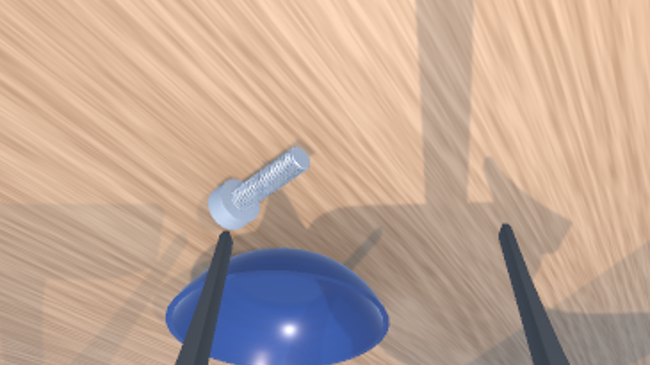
For this image, is the camera closer to the bolt at (241, 200) or not, when compared with the bowl at (287, 312)? (yes/no)
Yes
What distance separates the spot at (111, 291) from the camera in cm?
25.5 centimeters
Estimate the camera's range to the spot at (127, 72). Give it in cm.
14.8 centimeters
Which one is more in the foreground, the spot at (70, 134) or the spot at (360, 342)?
The spot at (70, 134)
When you look at this photo, can you tell me which of the two, the spot at (333, 342) or the spot at (430, 81), is positioned farther away from the camera that took it?
The spot at (333, 342)
Is the spot at (118, 189) less than 10 centimeters out from the lens? (yes/no)
No
